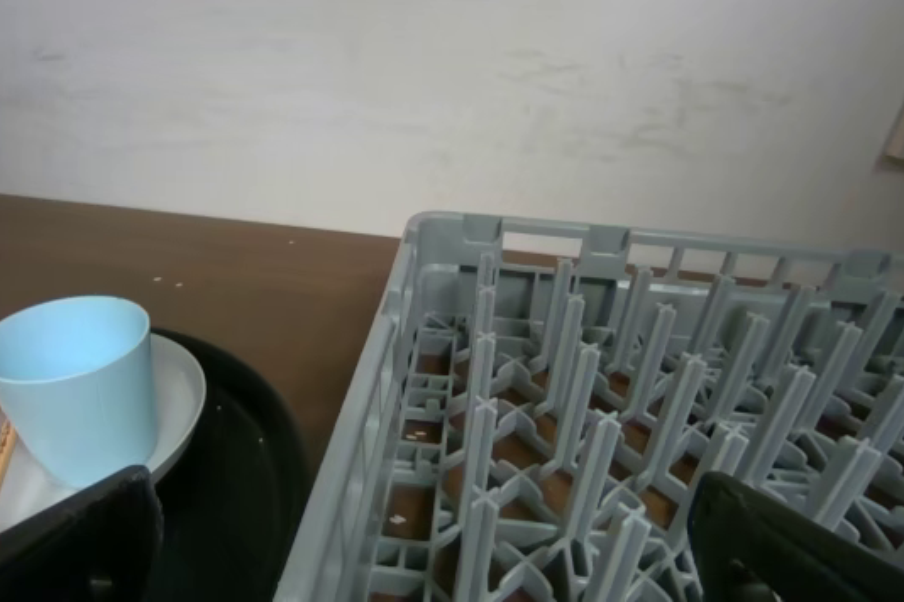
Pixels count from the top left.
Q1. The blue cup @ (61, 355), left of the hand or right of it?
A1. left

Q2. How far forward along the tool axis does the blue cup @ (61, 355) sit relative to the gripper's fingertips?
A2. 7.5 in

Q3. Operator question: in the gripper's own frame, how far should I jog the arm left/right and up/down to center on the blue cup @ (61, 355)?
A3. left 7.9 in and down 3.4 in

